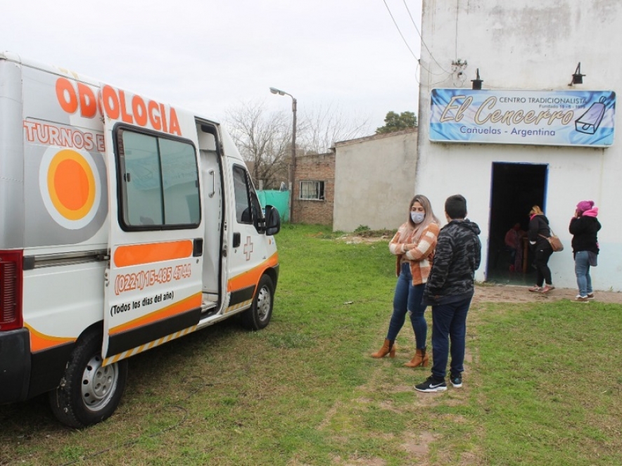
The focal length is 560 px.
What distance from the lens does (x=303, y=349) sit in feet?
20.6

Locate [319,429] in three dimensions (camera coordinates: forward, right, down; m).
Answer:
(4.24, 0.07, 1.49)

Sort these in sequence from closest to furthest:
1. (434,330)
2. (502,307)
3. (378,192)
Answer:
(434,330) → (502,307) → (378,192)

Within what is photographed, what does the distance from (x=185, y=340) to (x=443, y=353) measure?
309 centimetres

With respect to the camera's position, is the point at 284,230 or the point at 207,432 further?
the point at 284,230

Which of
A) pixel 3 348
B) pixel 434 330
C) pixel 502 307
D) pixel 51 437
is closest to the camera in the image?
pixel 3 348

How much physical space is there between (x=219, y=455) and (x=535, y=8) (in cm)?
994

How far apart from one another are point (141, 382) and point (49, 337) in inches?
65.9

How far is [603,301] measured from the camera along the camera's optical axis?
947cm

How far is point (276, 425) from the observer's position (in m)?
4.26

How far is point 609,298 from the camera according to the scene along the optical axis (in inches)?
387

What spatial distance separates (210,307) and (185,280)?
100 cm

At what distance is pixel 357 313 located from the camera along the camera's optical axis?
26.7ft

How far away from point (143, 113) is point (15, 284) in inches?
69.8

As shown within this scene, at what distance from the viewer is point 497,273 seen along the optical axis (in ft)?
40.4

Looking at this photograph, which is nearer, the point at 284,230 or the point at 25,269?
the point at 25,269

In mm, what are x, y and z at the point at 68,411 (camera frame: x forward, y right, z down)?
(3908, -1713, 1263)

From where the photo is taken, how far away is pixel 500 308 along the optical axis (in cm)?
880

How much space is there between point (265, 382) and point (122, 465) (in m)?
1.82

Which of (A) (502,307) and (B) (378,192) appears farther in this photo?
(B) (378,192)

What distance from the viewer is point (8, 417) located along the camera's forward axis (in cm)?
417

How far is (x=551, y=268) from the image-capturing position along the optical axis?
10.6m

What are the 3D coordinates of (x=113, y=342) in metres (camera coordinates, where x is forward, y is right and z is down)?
(4.14, -1.48, 0.82)
